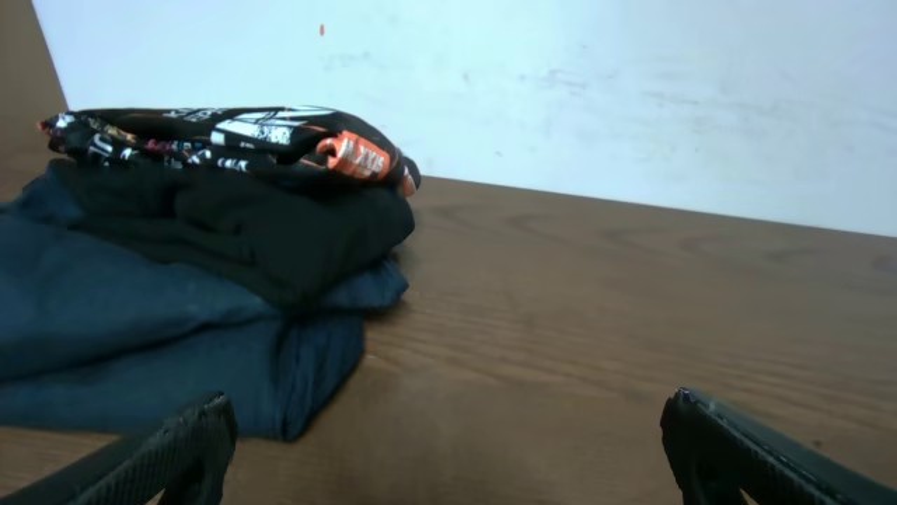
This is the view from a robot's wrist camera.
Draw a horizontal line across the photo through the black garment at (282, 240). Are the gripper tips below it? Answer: Yes.
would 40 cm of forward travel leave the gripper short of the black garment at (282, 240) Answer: no
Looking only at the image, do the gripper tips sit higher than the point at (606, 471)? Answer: Yes.
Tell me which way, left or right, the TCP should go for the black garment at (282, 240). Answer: Left.
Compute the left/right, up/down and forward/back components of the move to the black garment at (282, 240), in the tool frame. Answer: 9.7 cm to the left, 3.6 cm down, 16.6 cm forward.
